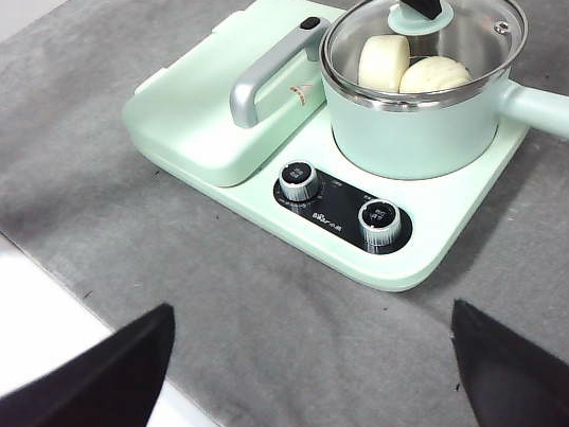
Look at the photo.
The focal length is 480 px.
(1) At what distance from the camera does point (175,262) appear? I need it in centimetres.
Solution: 47.8 centimetres
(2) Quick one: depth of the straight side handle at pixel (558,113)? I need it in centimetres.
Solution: 34.0 centimetres
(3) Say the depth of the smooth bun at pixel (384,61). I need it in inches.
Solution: 16.0 inches
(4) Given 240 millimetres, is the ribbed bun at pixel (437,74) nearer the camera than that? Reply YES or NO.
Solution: NO
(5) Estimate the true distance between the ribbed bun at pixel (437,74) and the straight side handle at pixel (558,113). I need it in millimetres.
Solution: 96 millimetres
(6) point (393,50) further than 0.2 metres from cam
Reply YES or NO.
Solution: YES
